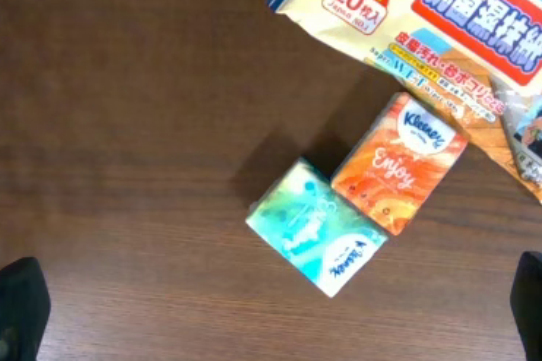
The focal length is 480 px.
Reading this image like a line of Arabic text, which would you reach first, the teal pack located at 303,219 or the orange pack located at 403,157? the orange pack
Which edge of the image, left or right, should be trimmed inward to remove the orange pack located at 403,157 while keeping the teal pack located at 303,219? right
